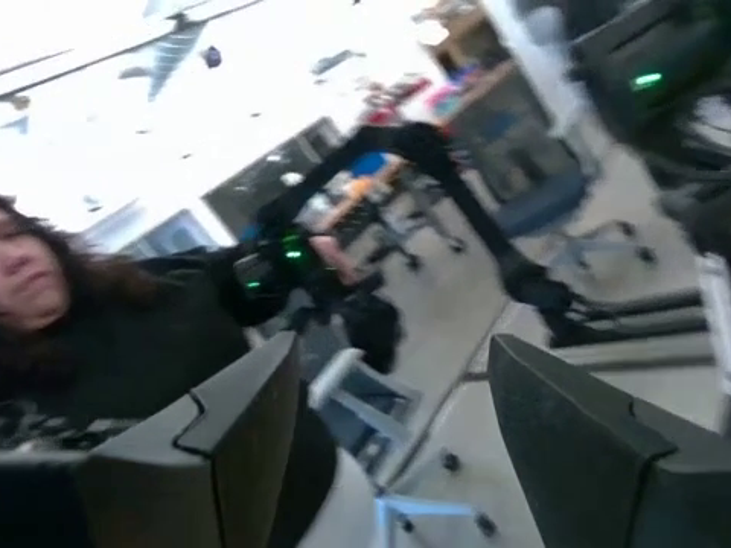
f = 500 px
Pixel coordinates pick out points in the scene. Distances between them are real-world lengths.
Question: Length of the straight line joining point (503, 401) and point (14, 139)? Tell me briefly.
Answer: ~14.6ft

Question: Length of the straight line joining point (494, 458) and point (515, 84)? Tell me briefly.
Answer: ~7.6ft

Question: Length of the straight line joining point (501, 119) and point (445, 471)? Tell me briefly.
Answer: ~6.7ft

